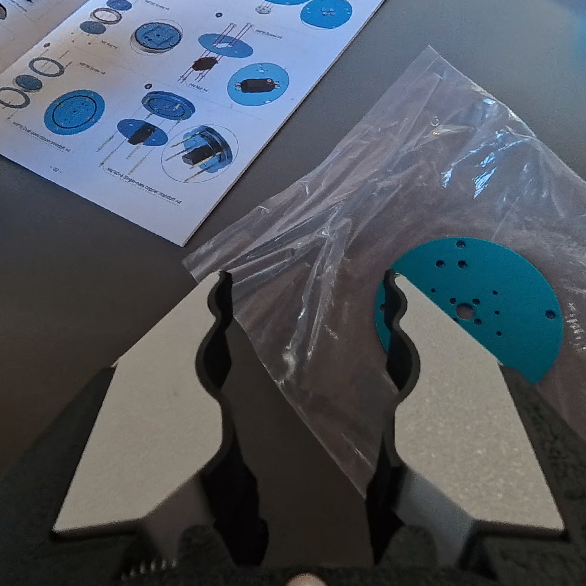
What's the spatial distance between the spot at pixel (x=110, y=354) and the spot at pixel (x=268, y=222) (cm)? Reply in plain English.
Around 10.0 centimeters.

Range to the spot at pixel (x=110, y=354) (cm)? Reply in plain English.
The camera is 19.7 centimeters from the spot at pixel (x=110, y=354).

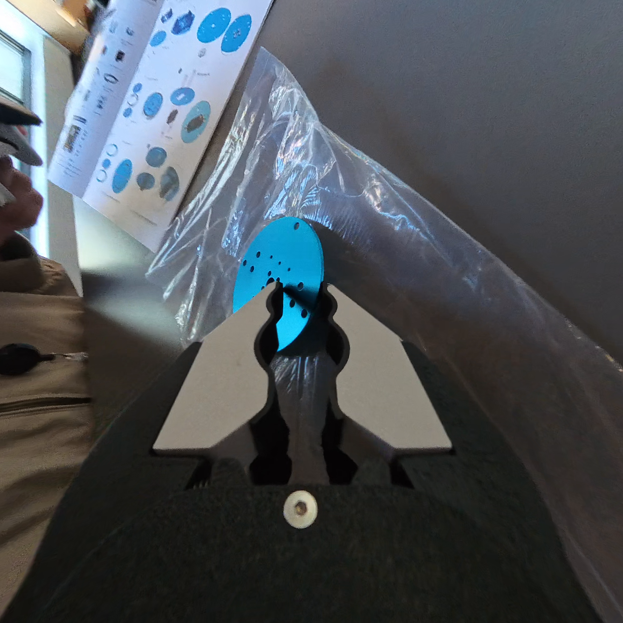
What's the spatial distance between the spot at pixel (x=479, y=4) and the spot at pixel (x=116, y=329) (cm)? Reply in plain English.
Around 33.6 centimeters.

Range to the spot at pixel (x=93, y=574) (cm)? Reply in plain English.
The camera is 4.1 centimeters from the spot at pixel (x=93, y=574).

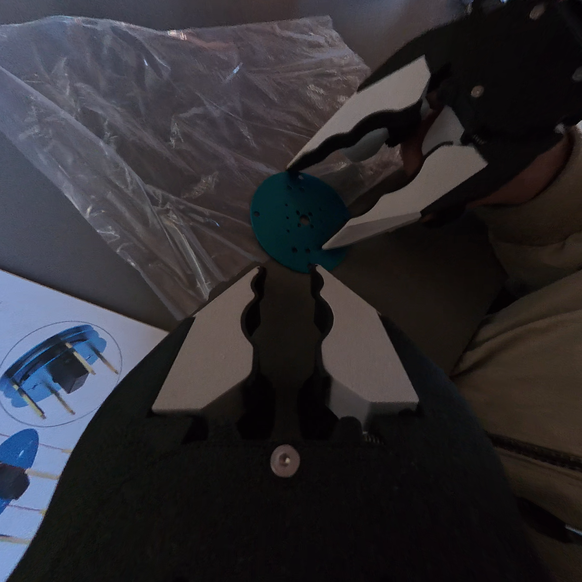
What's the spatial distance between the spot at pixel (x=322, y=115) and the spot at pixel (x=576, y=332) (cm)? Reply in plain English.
Around 24.2 centimeters.

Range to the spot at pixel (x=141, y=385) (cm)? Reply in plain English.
The camera is 6.9 centimeters from the spot at pixel (x=141, y=385).

